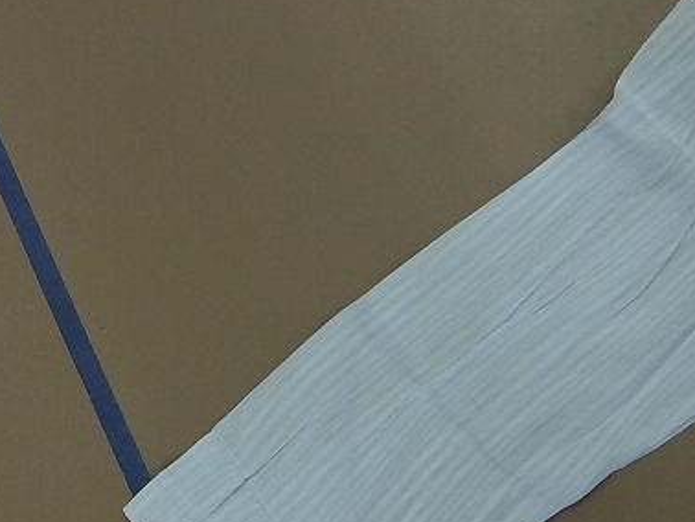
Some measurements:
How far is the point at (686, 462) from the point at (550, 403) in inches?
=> A straight line from the point at (686, 462) to the point at (550, 403) would be 2.5 inches long.
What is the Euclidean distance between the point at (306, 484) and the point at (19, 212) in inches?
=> Going straight from the point at (306, 484) to the point at (19, 212) covers 7.0 inches.
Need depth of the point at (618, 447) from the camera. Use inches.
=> Looking through the camera, the point at (618, 447) is about 14.4 inches away.
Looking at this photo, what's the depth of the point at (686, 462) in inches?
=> Looking through the camera, the point at (686, 462) is about 14.5 inches away.
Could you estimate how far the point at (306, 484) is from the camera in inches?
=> From the viewpoint of this photo, the point at (306, 484) is 14.1 inches away.
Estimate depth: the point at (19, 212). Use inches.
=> Along the camera's viewing axis, the point at (19, 212) is 15.2 inches out.
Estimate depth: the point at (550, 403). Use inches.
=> Seen from the camera, the point at (550, 403) lies at a depth of 14.6 inches.
